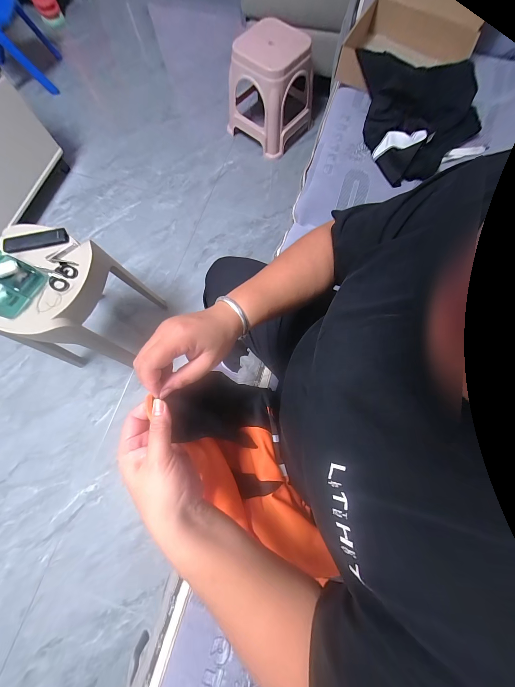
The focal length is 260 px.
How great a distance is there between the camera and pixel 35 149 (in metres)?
1.19

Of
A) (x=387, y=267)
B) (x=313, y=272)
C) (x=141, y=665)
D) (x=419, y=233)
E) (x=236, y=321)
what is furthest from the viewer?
(x=141, y=665)

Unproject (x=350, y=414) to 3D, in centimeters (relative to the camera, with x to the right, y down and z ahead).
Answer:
(8.9, 6.8, 25.2)

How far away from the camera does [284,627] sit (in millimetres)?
245

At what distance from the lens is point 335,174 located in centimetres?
70.9

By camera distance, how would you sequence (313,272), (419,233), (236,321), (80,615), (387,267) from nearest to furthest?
1. (419,233)
2. (387,267)
3. (236,321)
4. (313,272)
5. (80,615)

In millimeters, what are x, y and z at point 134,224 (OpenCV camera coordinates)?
(-584, -568, 1256)

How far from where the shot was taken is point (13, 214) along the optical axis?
1.31m

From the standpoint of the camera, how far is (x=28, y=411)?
100.3 centimetres

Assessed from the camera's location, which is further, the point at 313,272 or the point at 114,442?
the point at 114,442

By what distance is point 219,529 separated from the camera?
273 millimetres

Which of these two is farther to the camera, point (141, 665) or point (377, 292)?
point (141, 665)

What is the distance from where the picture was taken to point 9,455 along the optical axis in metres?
0.96

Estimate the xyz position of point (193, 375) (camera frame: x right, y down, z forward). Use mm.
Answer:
(-69, 35, 285)

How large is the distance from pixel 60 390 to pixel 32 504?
390 millimetres

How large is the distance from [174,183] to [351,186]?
3.135 feet

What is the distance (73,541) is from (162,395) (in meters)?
0.98

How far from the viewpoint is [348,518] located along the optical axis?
21.8cm

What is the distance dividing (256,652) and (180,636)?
351mm

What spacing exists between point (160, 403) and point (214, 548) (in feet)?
0.49

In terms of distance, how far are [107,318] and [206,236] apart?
0.55 meters

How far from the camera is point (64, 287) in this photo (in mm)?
625

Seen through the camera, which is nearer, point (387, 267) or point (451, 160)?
point (387, 267)
